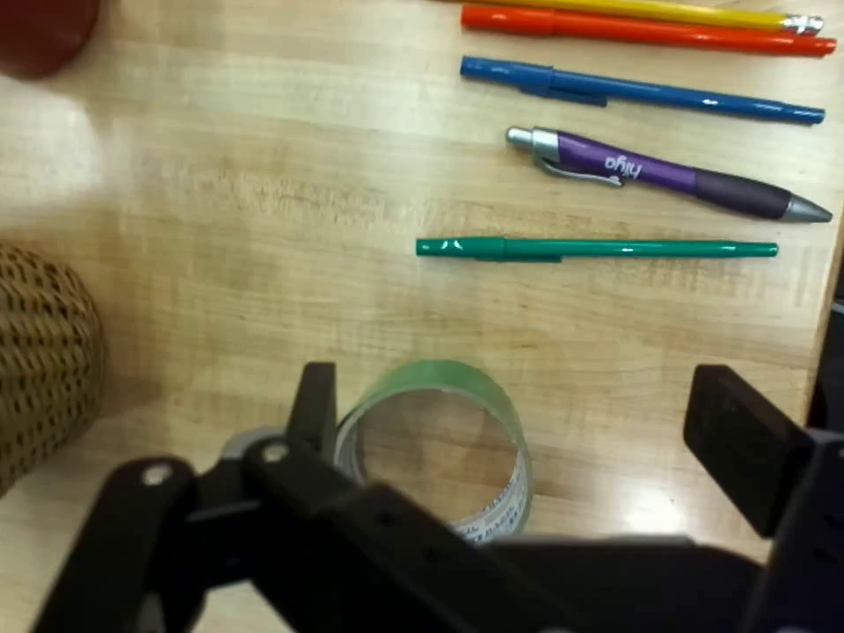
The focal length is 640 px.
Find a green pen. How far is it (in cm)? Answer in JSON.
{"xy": [597, 251], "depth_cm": 28.3}
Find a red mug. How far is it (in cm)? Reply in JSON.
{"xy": [21, 36], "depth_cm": 26.8}
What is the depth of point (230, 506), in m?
0.109
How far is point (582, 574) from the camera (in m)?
0.088
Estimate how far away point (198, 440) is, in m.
0.323
